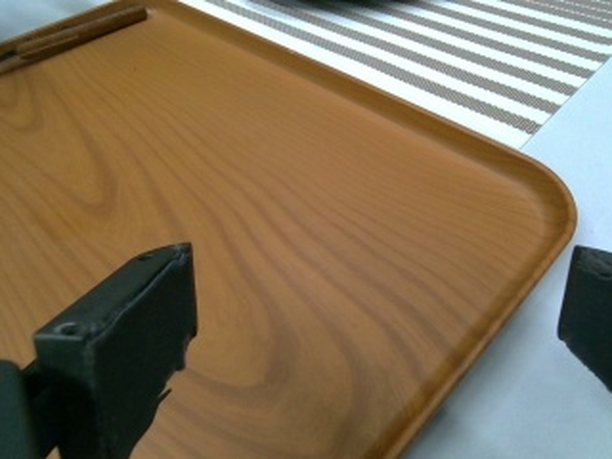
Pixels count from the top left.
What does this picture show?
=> A brown wood-grain tray lies on a pale surface beside a striped mat, with dark gripper fingers at the left and right edges.
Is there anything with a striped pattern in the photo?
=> Yes, there is a striped mat near the top right.
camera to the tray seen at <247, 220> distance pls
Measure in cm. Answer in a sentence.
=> I'd say 18.9cm.
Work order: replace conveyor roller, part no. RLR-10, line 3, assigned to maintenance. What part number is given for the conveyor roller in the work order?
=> RLR-10
